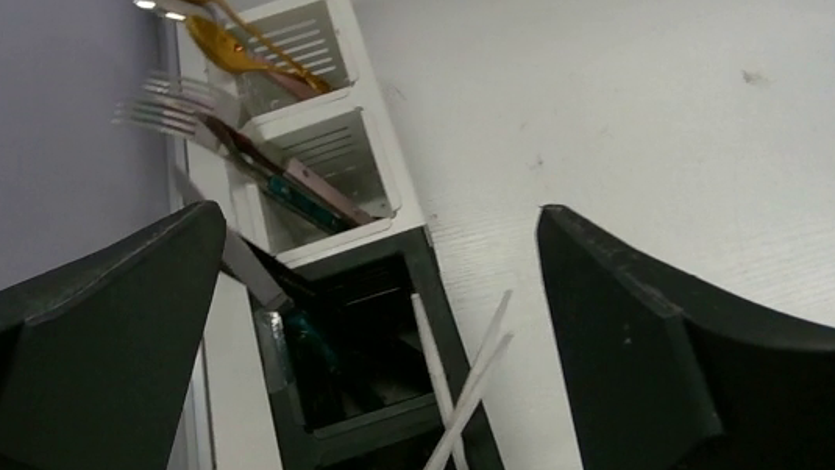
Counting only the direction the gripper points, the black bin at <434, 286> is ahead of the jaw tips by 7cm.
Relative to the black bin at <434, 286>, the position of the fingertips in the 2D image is higher.
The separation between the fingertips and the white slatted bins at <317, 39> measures 33cm.
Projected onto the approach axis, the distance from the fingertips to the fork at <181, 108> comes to 15cm.
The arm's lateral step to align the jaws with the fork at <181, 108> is 12cm left.
